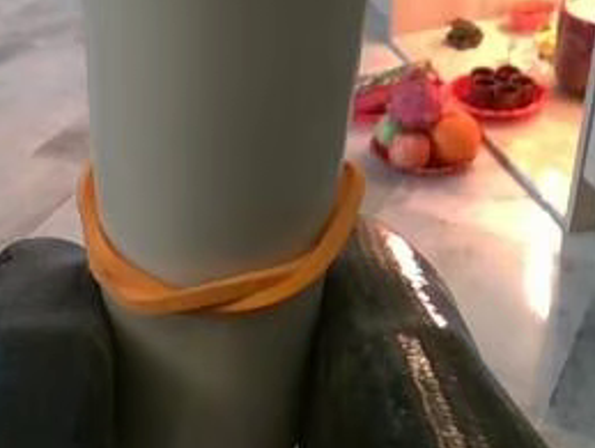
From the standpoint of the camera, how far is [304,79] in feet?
0.219

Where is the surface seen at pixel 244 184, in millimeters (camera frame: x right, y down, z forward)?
(-4, -3, 69)

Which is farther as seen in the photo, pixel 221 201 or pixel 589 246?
pixel 589 246

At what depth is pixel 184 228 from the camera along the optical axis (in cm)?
7.0

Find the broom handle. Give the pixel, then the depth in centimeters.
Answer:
(219, 143), 6.7 centimeters

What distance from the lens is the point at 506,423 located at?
2.75 inches

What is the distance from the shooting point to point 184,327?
0.076 meters

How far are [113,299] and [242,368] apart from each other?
0.49 inches

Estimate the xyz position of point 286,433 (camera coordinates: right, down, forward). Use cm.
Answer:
(-0.1, 2.0, 9.2)

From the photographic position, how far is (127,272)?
74mm

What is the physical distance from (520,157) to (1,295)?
4.711 feet

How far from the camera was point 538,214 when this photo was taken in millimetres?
1381

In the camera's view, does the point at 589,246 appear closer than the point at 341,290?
No

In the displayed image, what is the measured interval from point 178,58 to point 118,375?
0.105 feet

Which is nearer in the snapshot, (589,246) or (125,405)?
(125,405)

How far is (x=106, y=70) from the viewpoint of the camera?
0.066 m

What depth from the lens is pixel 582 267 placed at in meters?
1.285

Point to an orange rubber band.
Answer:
[223, 283]
